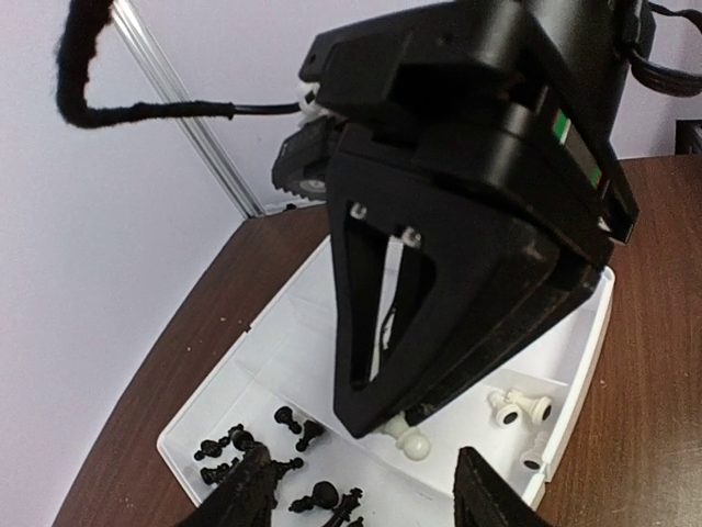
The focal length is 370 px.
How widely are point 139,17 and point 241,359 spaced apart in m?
0.58

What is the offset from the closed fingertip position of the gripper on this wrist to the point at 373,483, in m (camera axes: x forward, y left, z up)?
(0.119, -0.007, -0.082)

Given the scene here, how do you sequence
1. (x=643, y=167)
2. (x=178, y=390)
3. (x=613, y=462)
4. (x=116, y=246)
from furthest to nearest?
(x=116, y=246), (x=178, y=390), (x=643, y=167), (x=613, y=462)

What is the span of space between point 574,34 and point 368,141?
0.188ft

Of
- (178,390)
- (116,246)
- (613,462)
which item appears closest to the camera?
(613,462)

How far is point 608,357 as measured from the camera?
20.3cm

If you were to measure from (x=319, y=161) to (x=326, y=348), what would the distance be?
20.9 centimetres

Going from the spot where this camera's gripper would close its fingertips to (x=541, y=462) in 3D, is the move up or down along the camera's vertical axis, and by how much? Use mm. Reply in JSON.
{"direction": "down", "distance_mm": 39}

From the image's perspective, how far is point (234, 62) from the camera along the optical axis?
0.47m

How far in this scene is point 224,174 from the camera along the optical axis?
62.2 centimetres

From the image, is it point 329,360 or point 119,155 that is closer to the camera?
point 329,360

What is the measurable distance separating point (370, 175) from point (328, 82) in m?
0.03

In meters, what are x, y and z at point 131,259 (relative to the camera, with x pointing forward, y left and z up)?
(0.478, 0.342, 0.021)

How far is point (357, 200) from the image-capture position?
93 millimetres

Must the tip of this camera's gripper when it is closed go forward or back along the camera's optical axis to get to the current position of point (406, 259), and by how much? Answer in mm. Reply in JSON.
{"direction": "forward", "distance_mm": 31}

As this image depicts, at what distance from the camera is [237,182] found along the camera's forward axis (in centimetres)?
64.2

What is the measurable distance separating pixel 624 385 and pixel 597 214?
6.97 inches

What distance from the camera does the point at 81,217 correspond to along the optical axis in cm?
41.2

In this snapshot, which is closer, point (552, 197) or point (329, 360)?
point (552, 197)

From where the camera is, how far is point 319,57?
76 millimetres

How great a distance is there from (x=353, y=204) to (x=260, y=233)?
1.614 ft

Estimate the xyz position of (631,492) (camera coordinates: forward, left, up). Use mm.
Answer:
(140, -148, -119)

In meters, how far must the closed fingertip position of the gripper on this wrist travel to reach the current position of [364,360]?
0.03

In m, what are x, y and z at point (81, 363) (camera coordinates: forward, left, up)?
(0.395, 0.381, -0.122)

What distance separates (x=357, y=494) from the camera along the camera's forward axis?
0.20 meters

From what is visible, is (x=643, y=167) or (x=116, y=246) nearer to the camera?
(x=643, y=167)

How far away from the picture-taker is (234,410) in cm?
30.9
